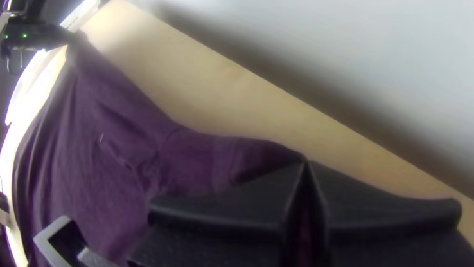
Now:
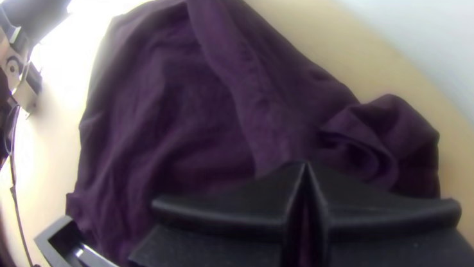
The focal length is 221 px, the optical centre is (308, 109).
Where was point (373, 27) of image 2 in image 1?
[242, 28]
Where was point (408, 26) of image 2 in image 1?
[272, 12]
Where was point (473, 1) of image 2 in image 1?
out of view
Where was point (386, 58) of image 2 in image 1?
[213, 91]
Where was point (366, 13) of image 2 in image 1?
[229, 15]
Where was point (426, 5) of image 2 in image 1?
out of view
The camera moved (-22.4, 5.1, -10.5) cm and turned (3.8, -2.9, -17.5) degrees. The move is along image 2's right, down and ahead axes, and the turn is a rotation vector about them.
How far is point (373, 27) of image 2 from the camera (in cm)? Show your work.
Match in image 1: (242, 28)
Lens distortion: too large to triangulate
Depth ≈ 51.9 cm
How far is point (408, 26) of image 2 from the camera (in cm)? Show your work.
Match in image 1: (272, 12)
Lens distortion: too large to triangulate
Depth ≈ 44.1 cm
